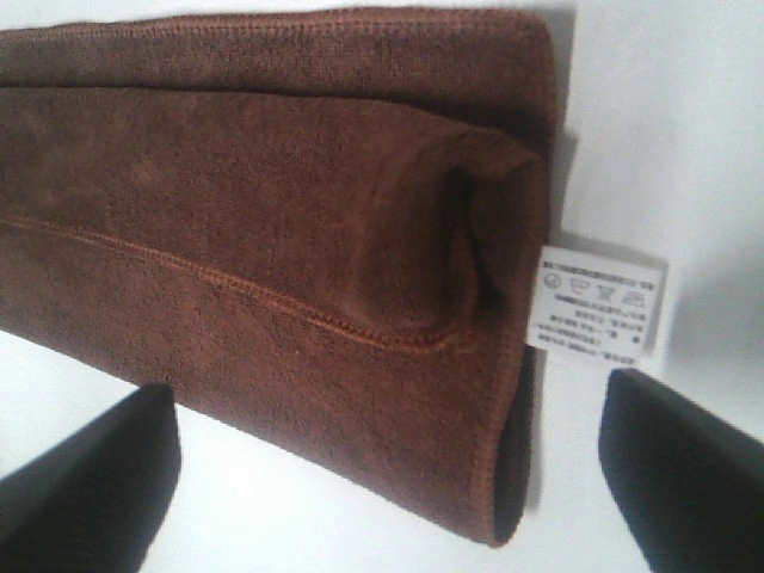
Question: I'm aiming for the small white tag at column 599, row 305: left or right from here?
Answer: Pretty sure it's right.

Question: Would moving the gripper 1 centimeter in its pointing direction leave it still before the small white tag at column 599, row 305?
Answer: Yep.

